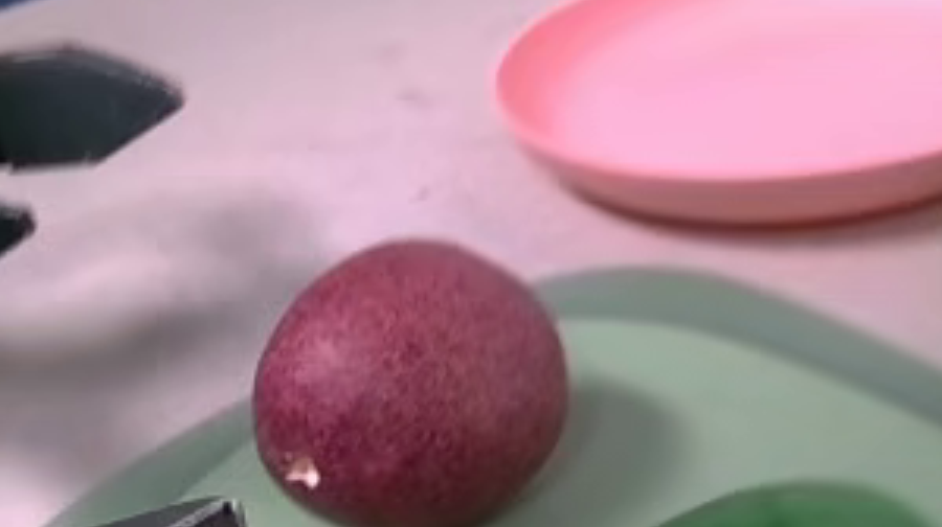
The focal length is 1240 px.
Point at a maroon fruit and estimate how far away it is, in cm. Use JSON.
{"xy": [409, 390], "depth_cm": 23.0}
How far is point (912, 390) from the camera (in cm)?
26.7
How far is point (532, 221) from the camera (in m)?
0.37
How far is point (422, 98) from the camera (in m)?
0.47
